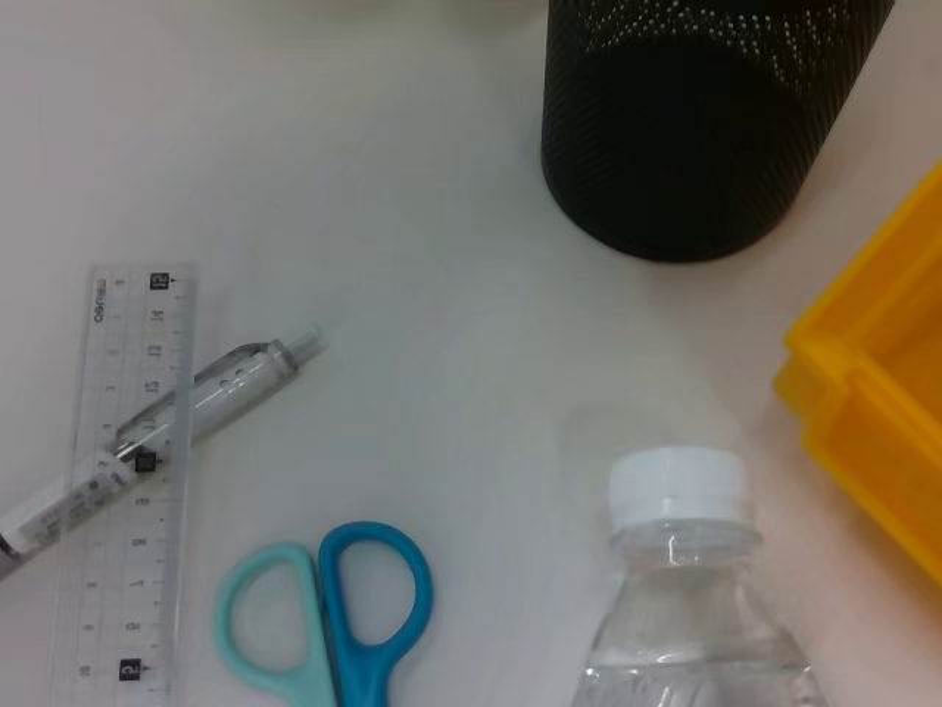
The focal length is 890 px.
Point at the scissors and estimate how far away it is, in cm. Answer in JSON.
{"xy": [351, 663], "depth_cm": 21.2}
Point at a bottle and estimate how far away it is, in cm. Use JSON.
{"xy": [688, 548], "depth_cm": 20.5}
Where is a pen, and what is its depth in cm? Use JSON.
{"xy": [250, 371], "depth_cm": 24.3}
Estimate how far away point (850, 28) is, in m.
0.186
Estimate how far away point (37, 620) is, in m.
0.223
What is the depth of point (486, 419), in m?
0.243
